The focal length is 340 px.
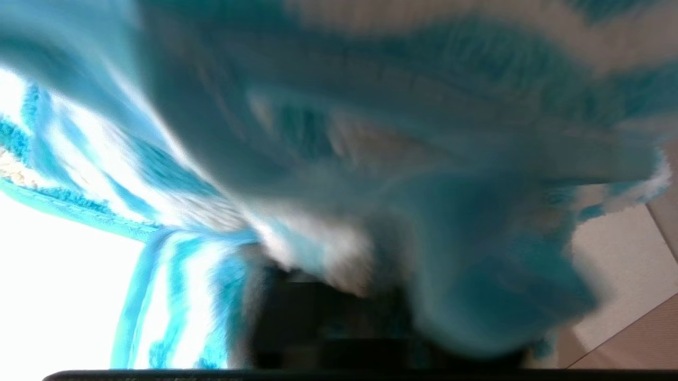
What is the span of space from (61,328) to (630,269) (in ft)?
0.905

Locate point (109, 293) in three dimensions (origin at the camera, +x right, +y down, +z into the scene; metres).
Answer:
(-0.110, 0.048, 0.159)

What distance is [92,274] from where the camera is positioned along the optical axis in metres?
0.158

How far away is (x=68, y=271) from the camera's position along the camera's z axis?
15.7cm

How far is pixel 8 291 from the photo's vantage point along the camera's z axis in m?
0.157

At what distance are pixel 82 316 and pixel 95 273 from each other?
0.074 feet

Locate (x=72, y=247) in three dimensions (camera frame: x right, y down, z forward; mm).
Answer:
(-125, 26, 156)

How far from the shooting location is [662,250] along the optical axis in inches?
6.29

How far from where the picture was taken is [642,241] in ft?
0.535

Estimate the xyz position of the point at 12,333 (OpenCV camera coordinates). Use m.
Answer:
(-0.155, 0.067, 0.159)

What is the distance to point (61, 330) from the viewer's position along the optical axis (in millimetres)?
160

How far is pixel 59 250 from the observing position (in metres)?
0.156

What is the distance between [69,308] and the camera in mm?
159

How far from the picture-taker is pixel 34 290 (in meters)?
0.158
